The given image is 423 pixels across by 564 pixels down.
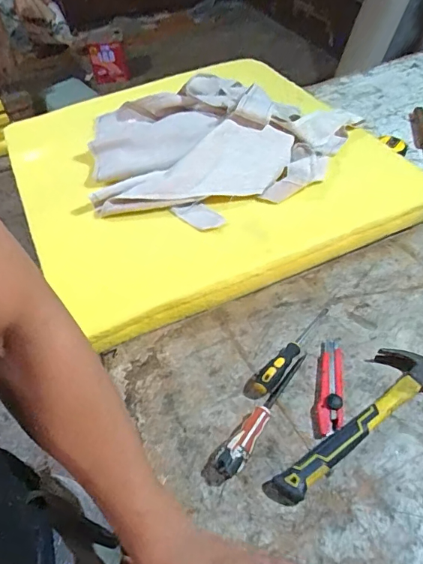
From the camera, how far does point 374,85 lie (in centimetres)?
110.0

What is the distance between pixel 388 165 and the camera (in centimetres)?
85.8

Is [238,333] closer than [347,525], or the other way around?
[347,525]

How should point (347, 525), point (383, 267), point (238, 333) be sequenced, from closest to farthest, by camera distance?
point (347, 525) < point (238, 333) < point (383, 267)

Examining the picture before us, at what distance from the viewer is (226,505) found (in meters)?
0.511

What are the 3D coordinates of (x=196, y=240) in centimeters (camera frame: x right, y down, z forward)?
(-2.7, -7.4, 77.1)

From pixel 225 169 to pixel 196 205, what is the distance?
92mm

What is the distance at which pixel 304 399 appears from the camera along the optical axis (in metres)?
0.595

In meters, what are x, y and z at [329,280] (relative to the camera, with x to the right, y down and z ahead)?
(0.200, -0.002, 0.735)

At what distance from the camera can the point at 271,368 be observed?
600mm

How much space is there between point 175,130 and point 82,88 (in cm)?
169.4

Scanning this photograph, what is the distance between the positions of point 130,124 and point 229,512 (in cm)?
83.6

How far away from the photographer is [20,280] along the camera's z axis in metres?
0.319

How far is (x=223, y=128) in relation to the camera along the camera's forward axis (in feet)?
2.762

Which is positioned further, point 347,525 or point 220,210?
point 220,210

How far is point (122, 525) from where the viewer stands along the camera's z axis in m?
0.370

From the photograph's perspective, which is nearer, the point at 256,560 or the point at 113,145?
the point at 256,560

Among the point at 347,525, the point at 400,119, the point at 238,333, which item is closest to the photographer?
the point at 347,525

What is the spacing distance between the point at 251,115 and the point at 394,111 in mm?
465

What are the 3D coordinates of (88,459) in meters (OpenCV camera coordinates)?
(-0.102, 0.148, 0.363)

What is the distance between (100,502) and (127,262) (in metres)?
0.486

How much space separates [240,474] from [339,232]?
0.423 m

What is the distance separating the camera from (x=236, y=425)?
57.6cm
